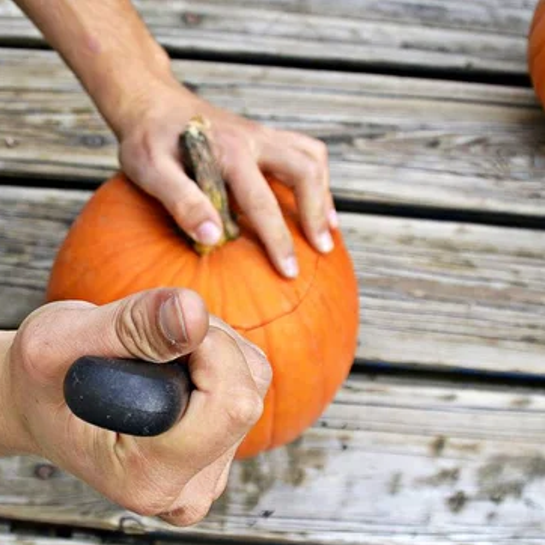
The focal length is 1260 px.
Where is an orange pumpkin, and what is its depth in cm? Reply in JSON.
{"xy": [228, 291], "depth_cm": 92.0}
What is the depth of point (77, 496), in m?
1.03
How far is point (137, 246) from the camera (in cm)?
93.8
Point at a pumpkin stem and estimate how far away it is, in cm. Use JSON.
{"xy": [207, 176], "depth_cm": 91.1}
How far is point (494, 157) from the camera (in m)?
1.22
